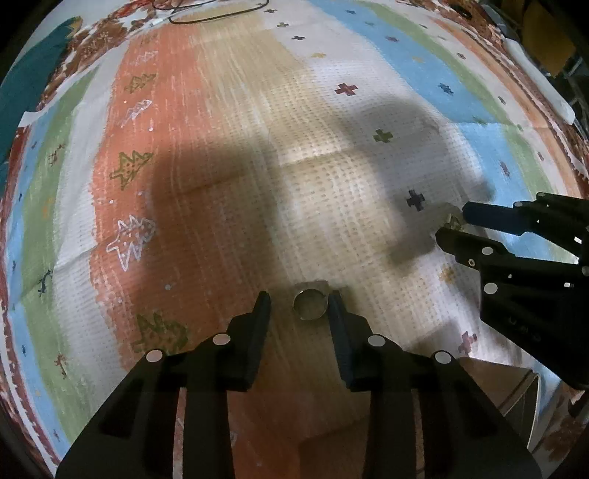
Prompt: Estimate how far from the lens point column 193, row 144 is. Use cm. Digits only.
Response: 13.9

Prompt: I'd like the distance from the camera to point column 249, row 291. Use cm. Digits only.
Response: 12.0

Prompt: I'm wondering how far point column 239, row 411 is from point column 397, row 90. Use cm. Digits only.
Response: 28.0

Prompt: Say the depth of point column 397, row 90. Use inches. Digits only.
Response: 6.4

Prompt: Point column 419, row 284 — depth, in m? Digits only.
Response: 0.127

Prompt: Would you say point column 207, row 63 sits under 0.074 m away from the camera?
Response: No.

